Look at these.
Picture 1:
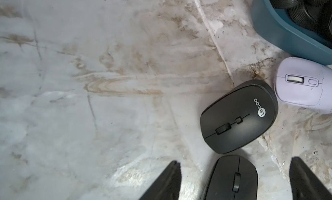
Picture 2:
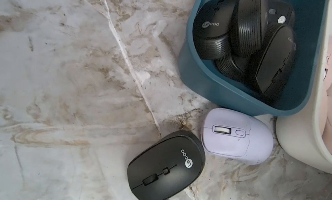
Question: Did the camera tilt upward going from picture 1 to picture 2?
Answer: yes

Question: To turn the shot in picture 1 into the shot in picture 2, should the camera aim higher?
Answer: yes

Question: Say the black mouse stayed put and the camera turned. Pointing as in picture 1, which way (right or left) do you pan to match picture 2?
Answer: right

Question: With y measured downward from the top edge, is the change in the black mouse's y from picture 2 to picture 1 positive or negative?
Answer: negative

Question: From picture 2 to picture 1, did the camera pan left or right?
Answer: left

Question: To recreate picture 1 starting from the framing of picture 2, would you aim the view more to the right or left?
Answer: left

